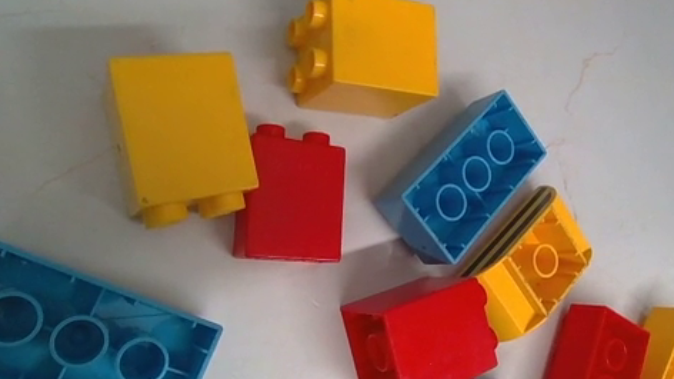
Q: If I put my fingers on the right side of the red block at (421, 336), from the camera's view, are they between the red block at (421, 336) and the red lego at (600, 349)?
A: Yes
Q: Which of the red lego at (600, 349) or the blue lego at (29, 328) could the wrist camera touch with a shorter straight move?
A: The blue lego
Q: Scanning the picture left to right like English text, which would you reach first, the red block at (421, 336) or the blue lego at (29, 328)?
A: The blue lego
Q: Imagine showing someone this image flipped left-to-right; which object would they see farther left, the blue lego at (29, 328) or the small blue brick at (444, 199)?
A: The small blue brick
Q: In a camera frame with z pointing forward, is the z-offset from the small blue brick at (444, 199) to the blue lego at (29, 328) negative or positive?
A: Negative
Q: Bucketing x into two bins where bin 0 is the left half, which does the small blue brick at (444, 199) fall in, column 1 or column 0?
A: Column 1
